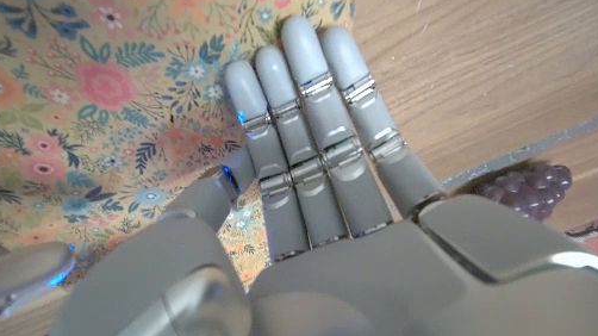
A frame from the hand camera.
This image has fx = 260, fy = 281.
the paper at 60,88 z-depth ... 4.3 inches
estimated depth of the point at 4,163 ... 4.8 inches
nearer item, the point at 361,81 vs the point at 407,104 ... the point at 361,81
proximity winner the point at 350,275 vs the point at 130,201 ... the point at 350,275
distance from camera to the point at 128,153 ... 5.5 inches
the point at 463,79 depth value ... 7.8 inches
